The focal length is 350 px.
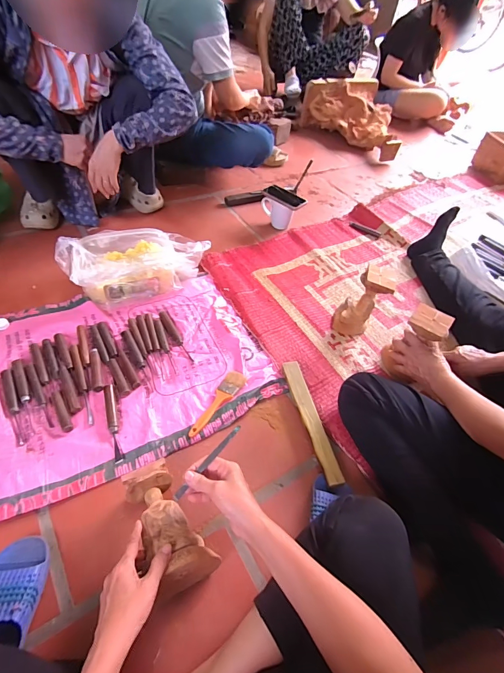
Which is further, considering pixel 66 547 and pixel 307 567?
pixel 66 547

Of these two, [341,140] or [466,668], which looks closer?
[466,668]

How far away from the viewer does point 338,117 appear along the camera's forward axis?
1.76 metres

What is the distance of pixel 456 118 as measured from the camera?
6.786 feet

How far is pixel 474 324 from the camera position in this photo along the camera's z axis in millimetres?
893

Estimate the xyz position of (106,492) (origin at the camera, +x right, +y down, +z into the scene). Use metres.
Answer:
(-0.255, 0.273, 0.621)

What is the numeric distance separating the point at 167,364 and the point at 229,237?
21.56 inches

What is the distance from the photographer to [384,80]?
2006 millimetres

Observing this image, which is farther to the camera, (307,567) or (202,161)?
(202,161)

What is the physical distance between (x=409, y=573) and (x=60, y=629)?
19.48 inches

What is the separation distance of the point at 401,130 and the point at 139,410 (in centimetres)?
227.0

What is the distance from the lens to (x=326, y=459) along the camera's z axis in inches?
26.39

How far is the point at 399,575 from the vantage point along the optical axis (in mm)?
477

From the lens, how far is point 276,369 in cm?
82.6

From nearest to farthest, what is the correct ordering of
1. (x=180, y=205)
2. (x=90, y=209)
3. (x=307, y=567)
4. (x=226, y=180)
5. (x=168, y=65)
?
(x=307, y=567) → (x=168, y=65) → (x=90, y=209) → (x=180, y=205) → (x=226, y=180)

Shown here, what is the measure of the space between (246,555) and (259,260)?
795mm

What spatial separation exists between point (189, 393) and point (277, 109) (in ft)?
4.97

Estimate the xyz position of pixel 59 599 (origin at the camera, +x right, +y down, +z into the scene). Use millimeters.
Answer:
(-283, 386, 519)

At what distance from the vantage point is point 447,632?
0.54m

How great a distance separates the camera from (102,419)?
0.70m

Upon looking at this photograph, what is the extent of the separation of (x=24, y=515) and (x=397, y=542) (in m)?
0.59

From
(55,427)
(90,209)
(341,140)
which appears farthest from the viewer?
(341,140)

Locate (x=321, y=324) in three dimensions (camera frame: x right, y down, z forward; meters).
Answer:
(0.186, -0.031, 0.942)
